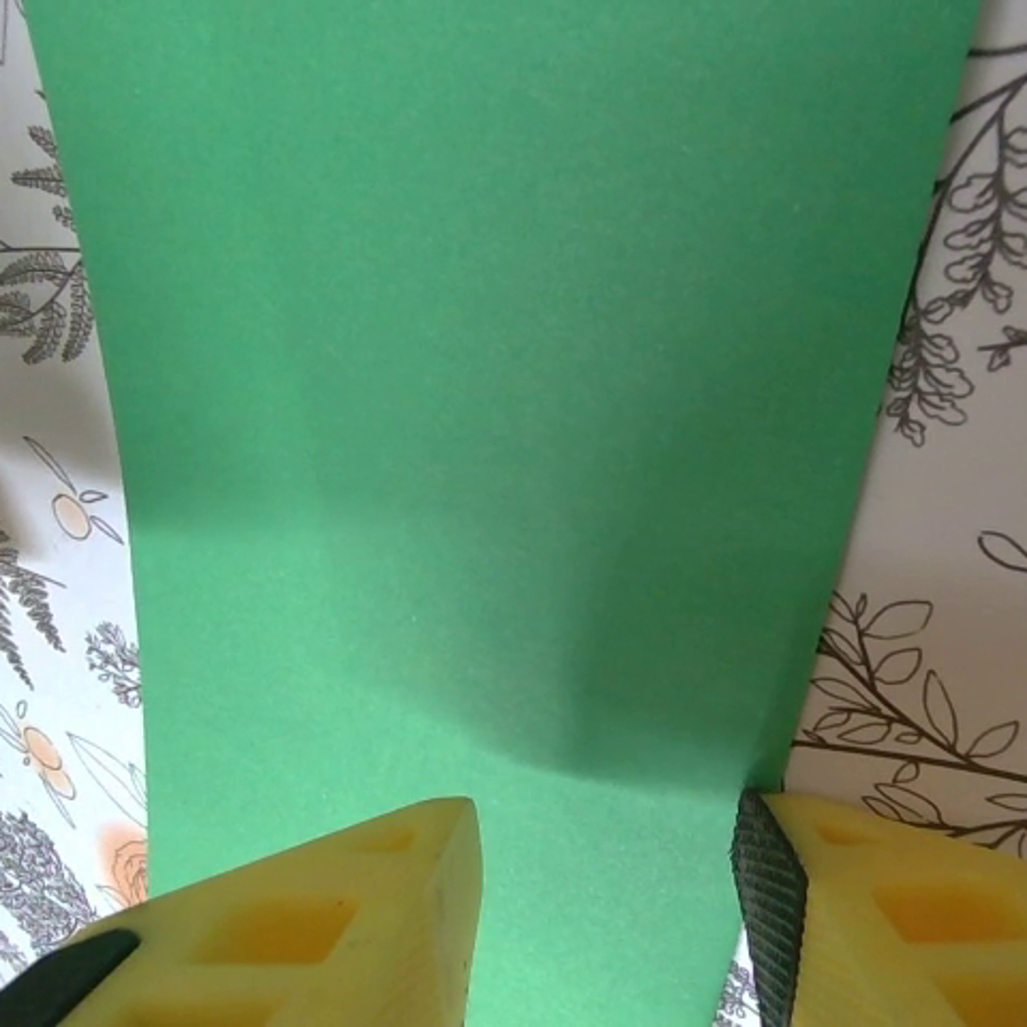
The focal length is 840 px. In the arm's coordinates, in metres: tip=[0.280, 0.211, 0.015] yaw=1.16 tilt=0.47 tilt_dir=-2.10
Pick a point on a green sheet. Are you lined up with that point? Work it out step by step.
Green sheet: at (499, 300)
Going straight down, the gripper lands at: (636, 803)
Gap right in the picture ≈ -0.015 m
Gap up in the picture ≈ 0.057 m
Picture right, in the arm's axes = (cos(yaw), sin(yaw)) = (cos(1.16), sin(1.16)) = (0.399, 0.917)
Picture up, in the arm's axes = (-sin(yaw), cos(yaw)) = (-0.917, 0.399)
Move = gap right × picture right + gap up × picture up = -0.015 × (0.399, 0.917) + 0.057 × (-0.917, 0.399) = (-0.058, 0.009) m
New position = tip + move = (0.280, 0.211) + (-0.058, 0.009) = (0.222, 0.220) m
Length of the move = √((-0.058)² + 0.009²) = 0.059 m
Lined up (within 0.02 m)? 0.059 ≥ 0.02, so no
